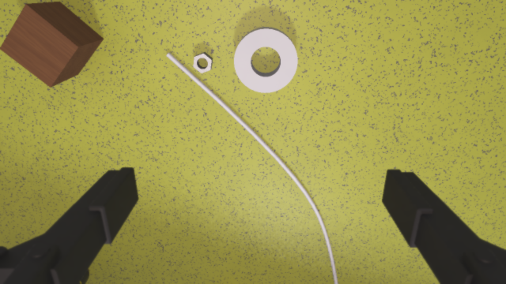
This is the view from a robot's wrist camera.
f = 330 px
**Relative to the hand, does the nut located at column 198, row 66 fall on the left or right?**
Left

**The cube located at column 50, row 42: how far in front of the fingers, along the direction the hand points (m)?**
0.209 meters

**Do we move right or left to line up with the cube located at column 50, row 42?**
Left

